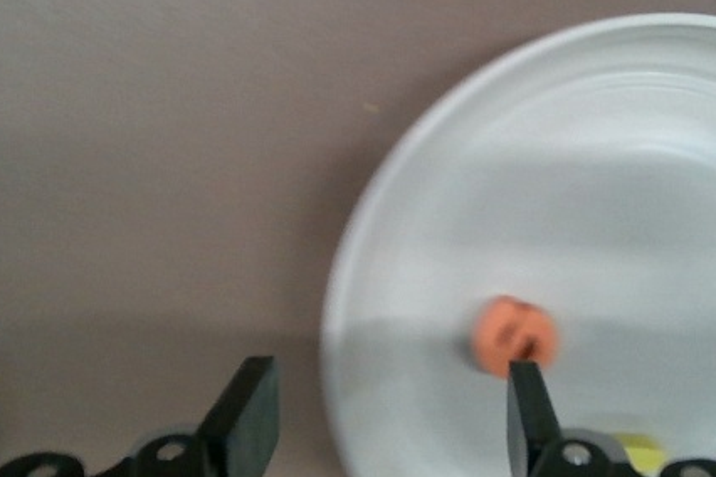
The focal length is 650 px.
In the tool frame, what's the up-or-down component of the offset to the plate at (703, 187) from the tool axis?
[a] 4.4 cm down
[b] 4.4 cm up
[b] 4.4 cm up

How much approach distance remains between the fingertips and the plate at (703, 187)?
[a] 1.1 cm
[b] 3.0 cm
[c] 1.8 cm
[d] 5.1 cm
[d] 5.1 cm

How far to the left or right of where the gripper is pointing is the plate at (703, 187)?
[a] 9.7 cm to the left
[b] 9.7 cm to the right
[b] 9.7 cm to the right

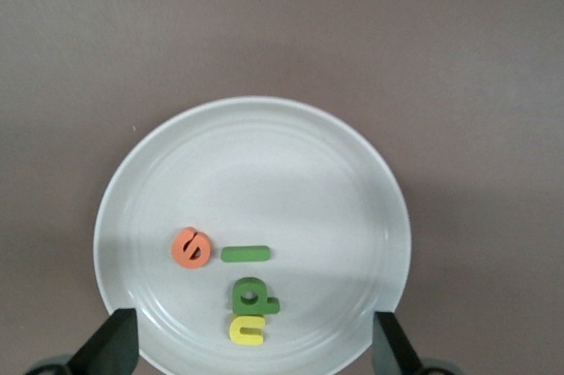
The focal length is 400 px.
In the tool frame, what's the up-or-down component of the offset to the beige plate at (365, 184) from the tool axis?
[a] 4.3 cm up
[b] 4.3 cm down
[a] 4.3 cm up

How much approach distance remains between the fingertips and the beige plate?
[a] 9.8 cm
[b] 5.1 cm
[a] 9.8 cm

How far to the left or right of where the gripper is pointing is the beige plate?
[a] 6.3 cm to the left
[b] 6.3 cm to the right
[b] 6.3 cm to the right

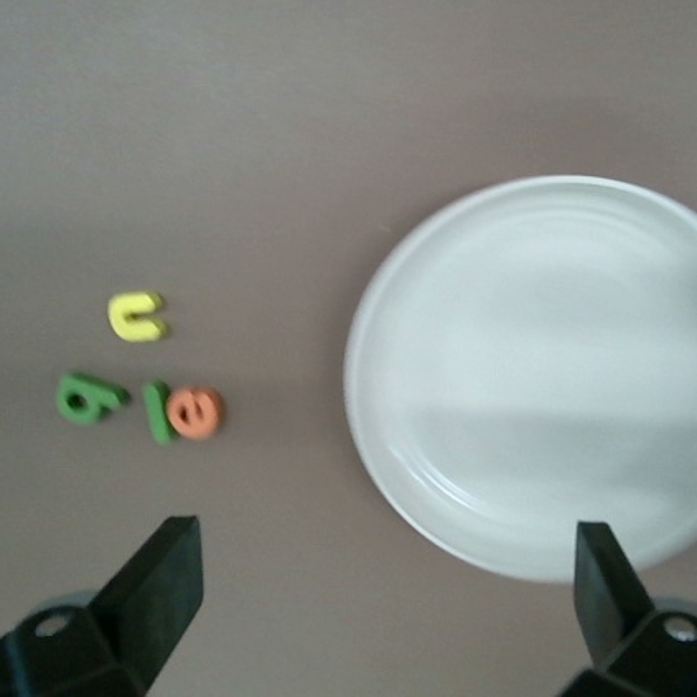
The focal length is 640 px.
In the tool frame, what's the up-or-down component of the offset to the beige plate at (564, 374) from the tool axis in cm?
0.7 cm up

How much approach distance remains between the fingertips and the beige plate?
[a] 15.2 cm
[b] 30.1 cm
[a] 15.2 cm

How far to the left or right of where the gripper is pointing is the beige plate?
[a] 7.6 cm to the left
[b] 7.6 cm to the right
[b] 7.6 cm to the right

